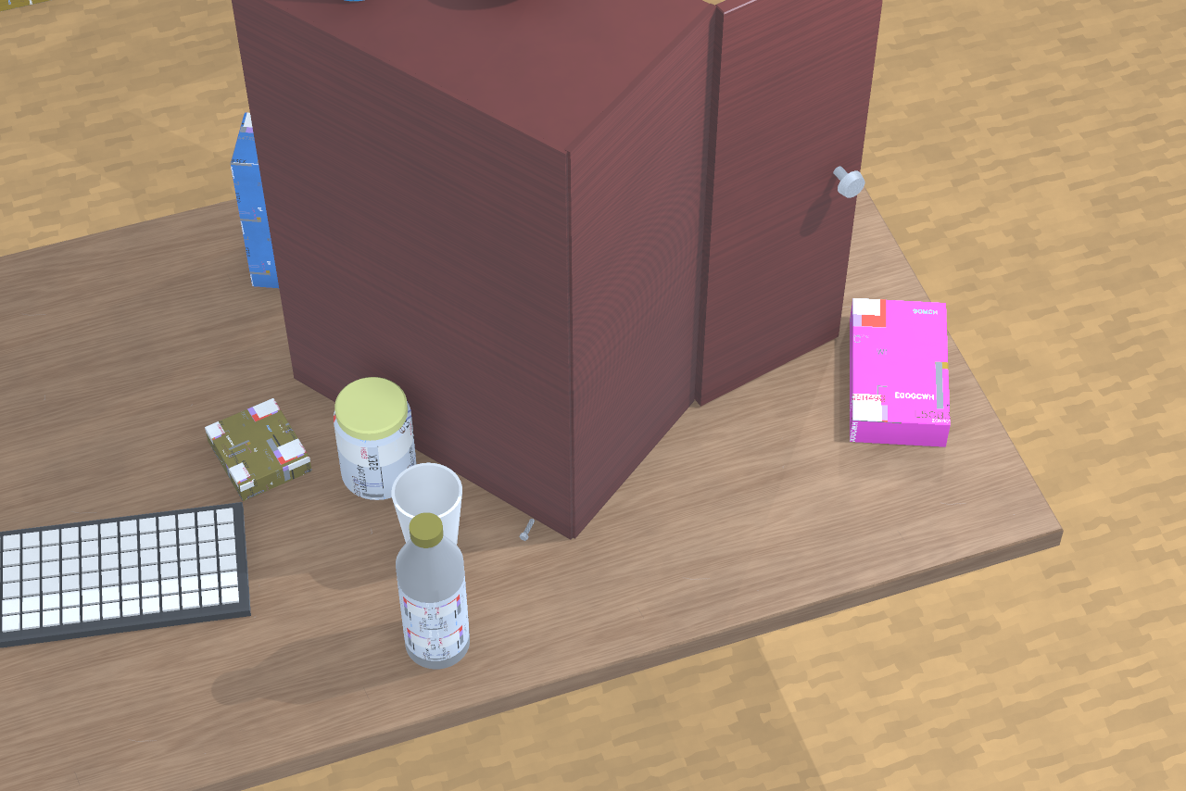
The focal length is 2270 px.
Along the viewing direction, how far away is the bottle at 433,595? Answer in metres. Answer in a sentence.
The distance between the lens and the bottle at 433,595 is 2.06 m.

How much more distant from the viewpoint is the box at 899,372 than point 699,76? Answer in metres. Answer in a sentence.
From the viewpoint, the box at 899,372 is farther than point 699,76 by approximately 0.36 m.

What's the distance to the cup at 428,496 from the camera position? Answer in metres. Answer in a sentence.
From where the picture was taken, the cup at 428,496 is about 2.22 m away.

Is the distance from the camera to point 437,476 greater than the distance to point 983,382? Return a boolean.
False

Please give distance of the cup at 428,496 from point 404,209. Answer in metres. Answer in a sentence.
The 3D distance between the cup at 428,496 and point 404,209 comes to 0.33 m.

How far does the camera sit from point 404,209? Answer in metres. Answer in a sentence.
The estimated depth of point 404,209 from the camera is 2.03 m.

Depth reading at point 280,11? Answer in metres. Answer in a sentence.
In camera coordinates, point 280,11 has a depth of 1.94 m.

